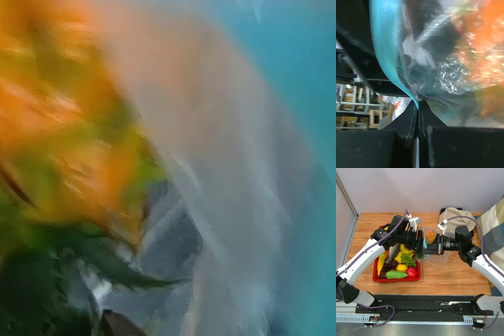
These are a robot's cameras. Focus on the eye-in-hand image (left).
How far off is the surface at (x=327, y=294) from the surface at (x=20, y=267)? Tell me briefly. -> About 5.6cm apart.
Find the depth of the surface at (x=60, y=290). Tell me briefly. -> Looks like 12.6cm.
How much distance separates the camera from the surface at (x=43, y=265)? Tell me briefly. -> Close to 12.5cm.
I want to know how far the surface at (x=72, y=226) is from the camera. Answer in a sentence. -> That's 12.4cm.
